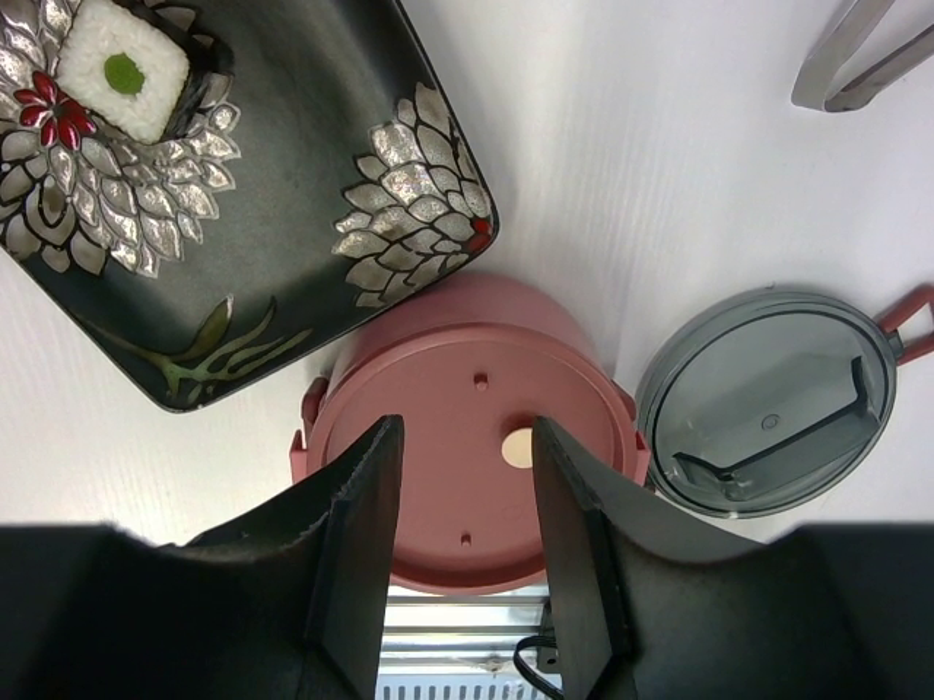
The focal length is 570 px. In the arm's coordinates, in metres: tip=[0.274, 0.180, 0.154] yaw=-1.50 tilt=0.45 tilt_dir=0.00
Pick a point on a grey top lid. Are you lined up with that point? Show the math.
Grey top lid: pixel (766, 400)
Where the gripper would land: (460, 316)
Gap right in the picture ≈ 0.167 m
Gap up in the picture ≈ -0.072 m
Picture right, in the arm's axes = (cos(yaw), sin(yaw)) = (cos(-1.50), sin(-1.50)) = (0.071, -0.997)
Picture up, in the arm's axes = (-sin(yaw), cos(yaw)) = (0.997, 0.071)
Move = gap right × picture right + gap up × picture up = 0.167 × (0.071, -0.997) + (-0.072) × (0.997, 0.071) = (-0.060, -0.172) m
Target = tip + move = (0.274, 0.180) + (-0.060, -0.172) = (0.214, 0.008) m
Length of the move = √((-0.060)² + (-0.172)²) = 0.182 m
Lined up (within 0.02 m)? 0.182 ≥ 0.02, so no
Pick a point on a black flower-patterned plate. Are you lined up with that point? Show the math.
Black flower-patterned plate: pixel (313, 190)
Where the gripper would land: (460, 316)
Gap right in the picture ≈ -0.064 m
Gap up in the picture ≈ 0.043 m
Picture right, in the arm's axes = (cos(yaw), sin(yaw)) = (cos(-1.50), sin(-1.50)) = (0.071, -0.997)
Picture up, in the arm's axes = (-sin(yaw), cos(yaw)) = (0.997, 0.071)
Move = gap right × picture right + gap up × picture up = -0.064 × (0.071, -0.997) + 0.043 × (0.997, 0.071) = (0.038, 0.067) m
Target = tip + move = (0.274, 0.180) + (0.038, 0.067) = (0.312, 0.247) m
Length of the move = √(0.038² + 0.067²) = 0.077 m
Lined up (within 0.02 m)? 0.077 ≥ 0.02, so no
